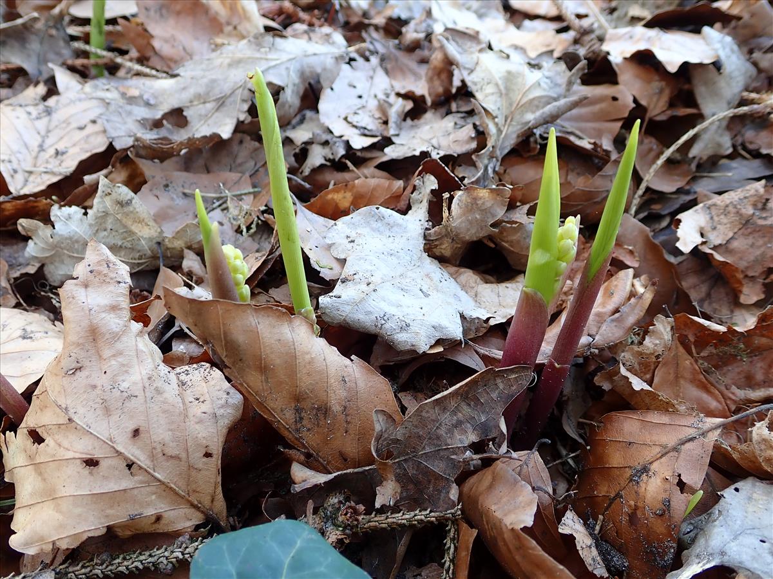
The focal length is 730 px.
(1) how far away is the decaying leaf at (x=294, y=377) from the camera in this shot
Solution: 204 mm
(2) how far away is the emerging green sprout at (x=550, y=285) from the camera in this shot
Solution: 192 mm
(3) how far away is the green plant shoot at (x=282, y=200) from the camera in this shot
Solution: 199 mm
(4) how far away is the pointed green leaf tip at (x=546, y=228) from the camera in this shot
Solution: 178 mm
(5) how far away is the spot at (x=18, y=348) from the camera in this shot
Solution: 249 mm
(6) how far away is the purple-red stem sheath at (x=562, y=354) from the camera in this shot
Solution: 215 mm
